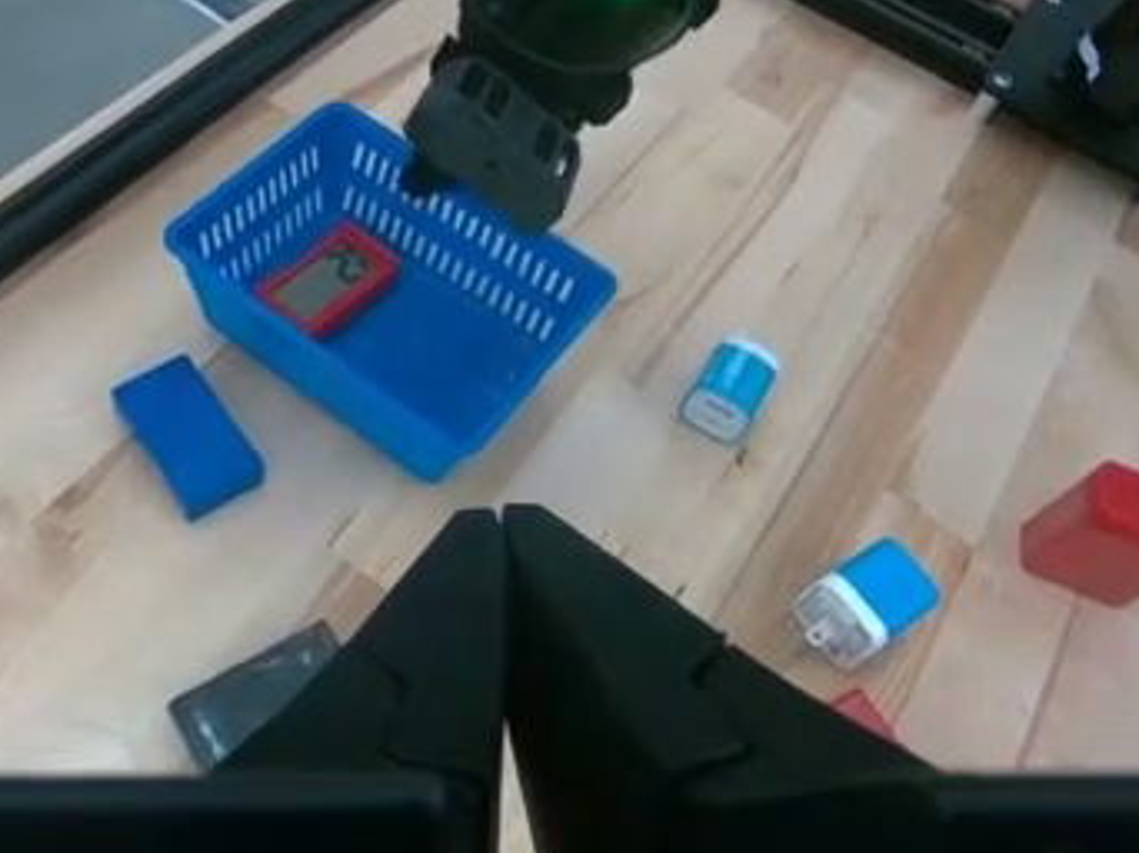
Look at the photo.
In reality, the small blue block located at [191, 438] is 0.033 m wide.
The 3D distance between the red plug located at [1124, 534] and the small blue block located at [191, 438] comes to 0.366 m.
